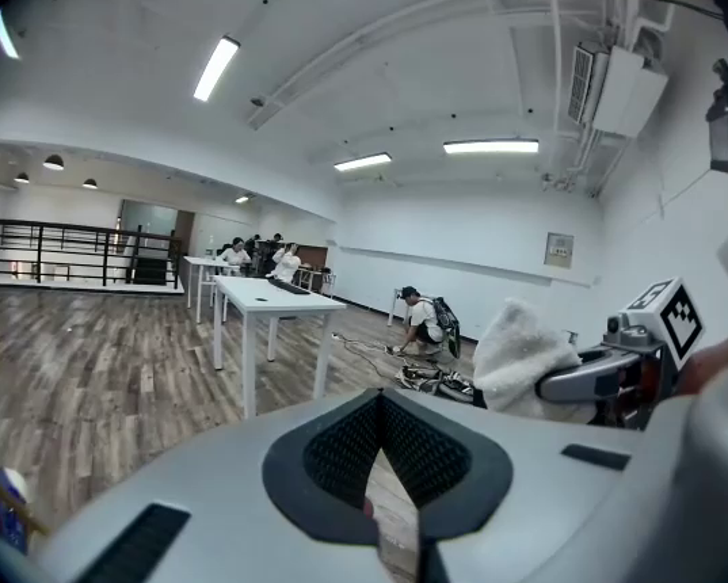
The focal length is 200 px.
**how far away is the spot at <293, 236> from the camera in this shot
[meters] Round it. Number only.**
6.6

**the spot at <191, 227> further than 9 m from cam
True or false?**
false

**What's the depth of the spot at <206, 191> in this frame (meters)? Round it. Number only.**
4.9

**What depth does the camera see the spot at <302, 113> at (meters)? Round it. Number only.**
2.8

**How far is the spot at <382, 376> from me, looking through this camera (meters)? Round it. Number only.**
1.9

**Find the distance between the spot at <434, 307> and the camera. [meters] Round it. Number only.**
2.6

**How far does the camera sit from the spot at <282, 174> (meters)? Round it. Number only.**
4.0

